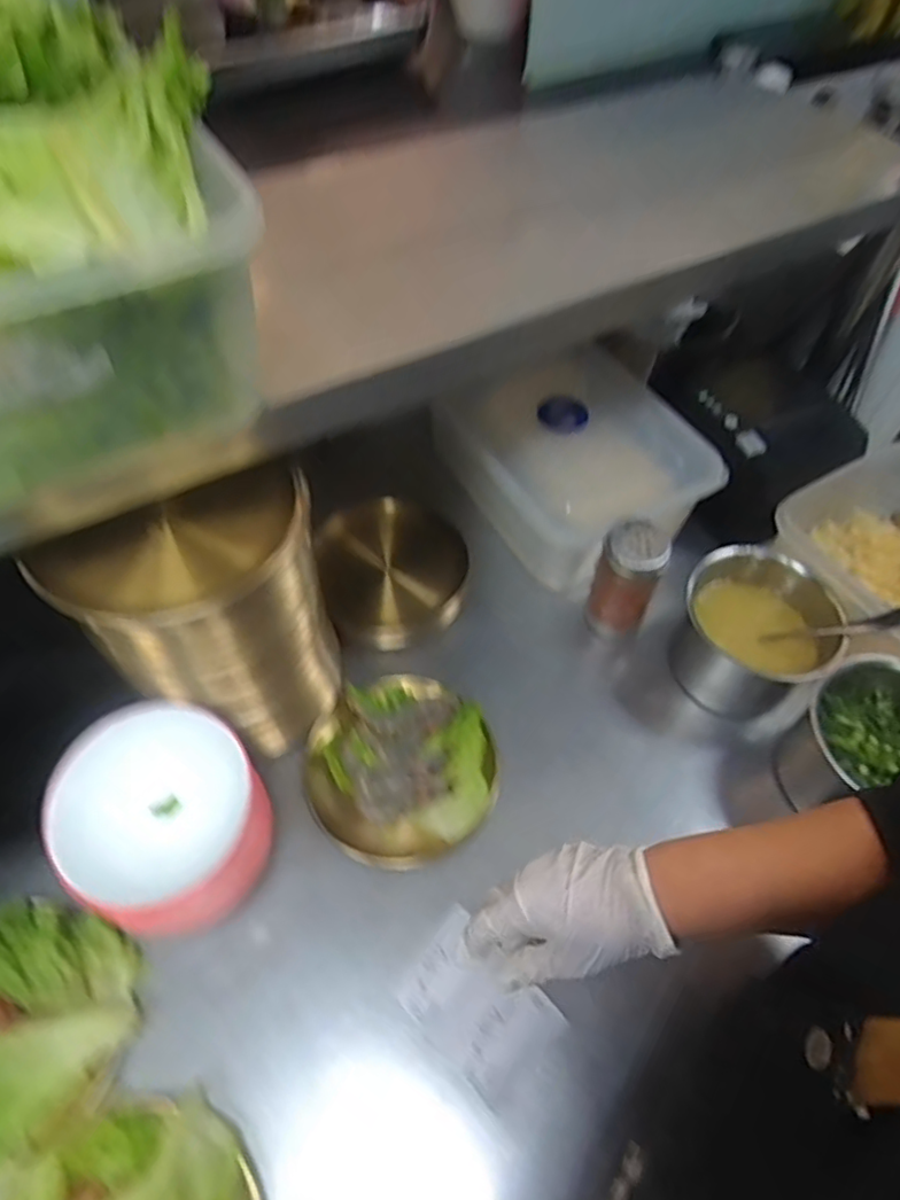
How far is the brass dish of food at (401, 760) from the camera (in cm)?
60.7
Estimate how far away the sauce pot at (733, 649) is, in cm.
65.1
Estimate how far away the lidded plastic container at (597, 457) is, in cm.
76.3
